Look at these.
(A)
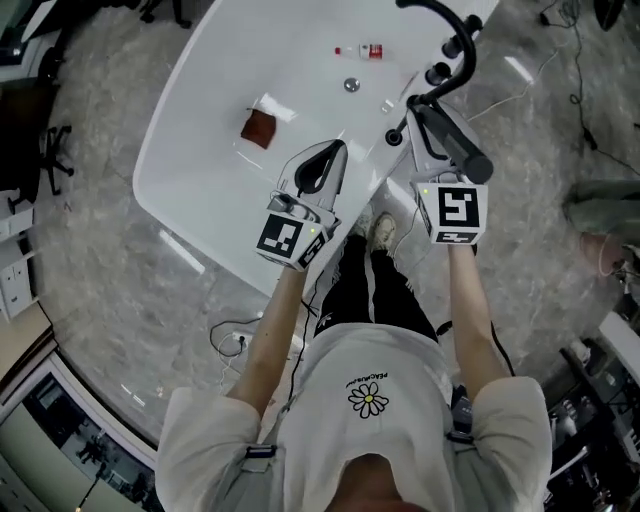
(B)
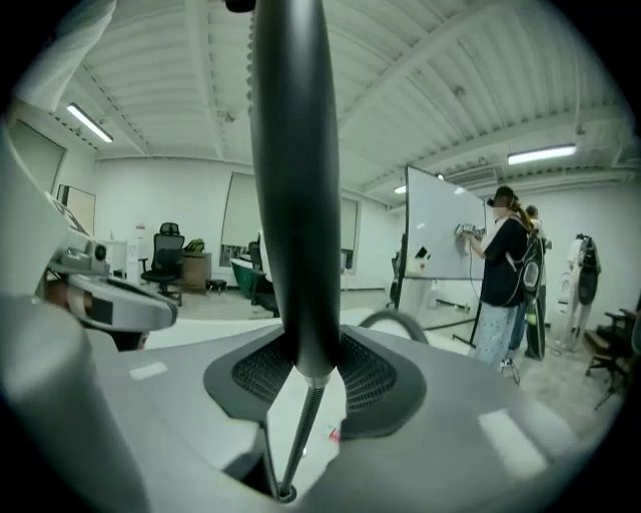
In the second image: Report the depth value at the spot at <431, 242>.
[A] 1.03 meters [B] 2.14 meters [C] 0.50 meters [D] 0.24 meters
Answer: [A]
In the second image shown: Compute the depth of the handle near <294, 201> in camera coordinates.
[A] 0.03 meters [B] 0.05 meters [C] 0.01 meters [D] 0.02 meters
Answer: [B]
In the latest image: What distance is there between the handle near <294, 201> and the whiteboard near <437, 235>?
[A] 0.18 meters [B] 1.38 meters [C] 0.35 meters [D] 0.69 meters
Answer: [B]
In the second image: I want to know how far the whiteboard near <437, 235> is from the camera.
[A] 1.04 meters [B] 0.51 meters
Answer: [A]
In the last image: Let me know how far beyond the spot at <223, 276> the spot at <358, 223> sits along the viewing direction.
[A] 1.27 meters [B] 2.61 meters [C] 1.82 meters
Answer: [A]
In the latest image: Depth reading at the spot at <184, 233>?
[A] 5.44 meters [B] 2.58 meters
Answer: [B]
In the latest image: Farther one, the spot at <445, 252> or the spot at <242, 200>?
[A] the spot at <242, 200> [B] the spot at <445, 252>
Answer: [A]
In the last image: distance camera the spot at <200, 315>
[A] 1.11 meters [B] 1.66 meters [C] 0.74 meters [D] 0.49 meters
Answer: [B]
